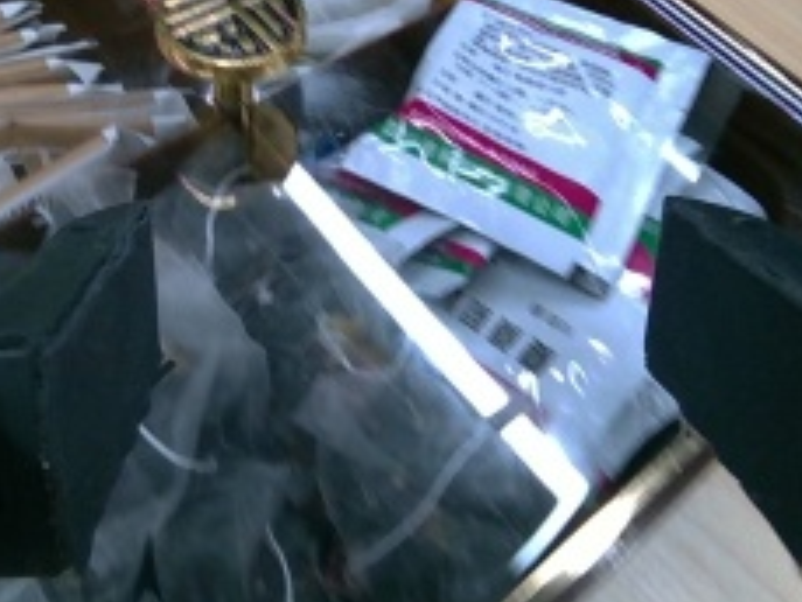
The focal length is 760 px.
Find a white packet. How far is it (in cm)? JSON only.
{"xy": [537, 120], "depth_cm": 19.4}
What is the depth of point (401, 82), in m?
0.21
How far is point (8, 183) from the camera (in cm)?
17.3
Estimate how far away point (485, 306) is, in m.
0.18
